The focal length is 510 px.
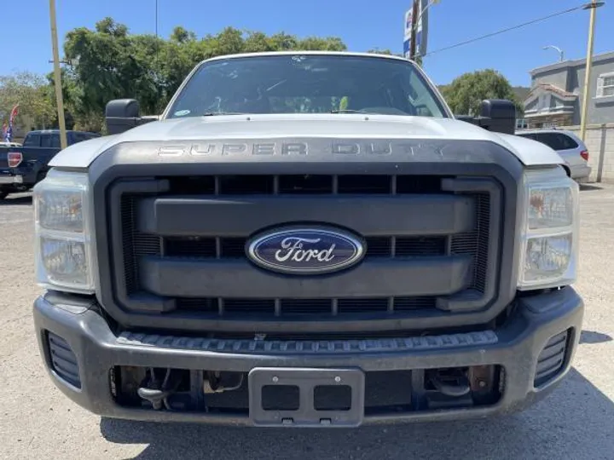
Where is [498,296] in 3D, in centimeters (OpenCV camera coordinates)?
(73, 25, 193)

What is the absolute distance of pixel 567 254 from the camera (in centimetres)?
205

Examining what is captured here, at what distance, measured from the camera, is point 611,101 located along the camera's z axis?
35.4 metres

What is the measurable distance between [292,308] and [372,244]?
0.39 metres

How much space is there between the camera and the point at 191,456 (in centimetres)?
246

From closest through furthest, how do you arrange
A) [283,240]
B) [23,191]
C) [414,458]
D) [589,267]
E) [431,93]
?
[283,240]
[414,458]
[431,93]
[589,267]
[23,191]

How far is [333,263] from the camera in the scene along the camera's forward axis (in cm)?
183

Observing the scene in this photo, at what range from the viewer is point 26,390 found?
3.12 metres

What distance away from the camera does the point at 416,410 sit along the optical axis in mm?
1897

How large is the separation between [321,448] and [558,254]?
1.44 metres

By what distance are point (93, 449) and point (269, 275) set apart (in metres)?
1.48

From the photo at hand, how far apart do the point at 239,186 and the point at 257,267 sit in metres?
0.32

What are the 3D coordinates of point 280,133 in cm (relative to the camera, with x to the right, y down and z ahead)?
(-11, -39, 203)

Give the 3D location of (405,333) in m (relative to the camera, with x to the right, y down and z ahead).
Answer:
(0.38, 0.40, 1.98)

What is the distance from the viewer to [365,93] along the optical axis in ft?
11.4

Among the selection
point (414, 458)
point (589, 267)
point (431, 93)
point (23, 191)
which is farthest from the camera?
point (23, 191)

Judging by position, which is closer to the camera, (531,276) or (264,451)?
(531,276)

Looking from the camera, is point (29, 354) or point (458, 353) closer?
point (458, 353)

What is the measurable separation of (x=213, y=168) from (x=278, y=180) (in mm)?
237

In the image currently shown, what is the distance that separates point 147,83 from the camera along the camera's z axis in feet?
87.6

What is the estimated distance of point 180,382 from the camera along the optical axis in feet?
6.46

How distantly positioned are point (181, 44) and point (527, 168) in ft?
114

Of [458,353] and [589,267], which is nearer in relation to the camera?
[458,353]
